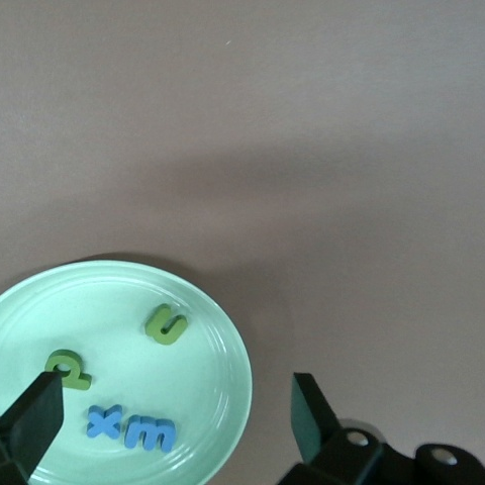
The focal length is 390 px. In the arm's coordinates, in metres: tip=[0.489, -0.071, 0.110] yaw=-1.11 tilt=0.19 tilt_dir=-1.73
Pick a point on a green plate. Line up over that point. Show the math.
Green plate: at (5, 323)
Going straight down, the gripper lands at: (161, 307)
Offset right in the picture ≈ -0.103 m
Offset up in the picture ≈ -0.005 m
Picture right, in the arm's axes = (cos(yaw), sin(yaw)) = (cos(-1.11), sin(-1.11)) = (0.445, -0.896)
Picture up, in the arm's axes = (-sin(yaw), cos(yaw)) = (0.896, 0.445)
Move = offset right × picture right + offset up × picture up = -0.103 × (0.445, -0.896) + (-0.005) × (0.896, 0.445) = (-0.050, 0.090) m
New position = tip + move = (0.489, -0.071) + (-0.050, 0.090) = (0.439, 0.019) m
Length of the move = √((-0.050)² + 0.090²) = 0.103 m
Lined up before the move (within 0.02 m)? 0.103 ≥ 0.02, so no
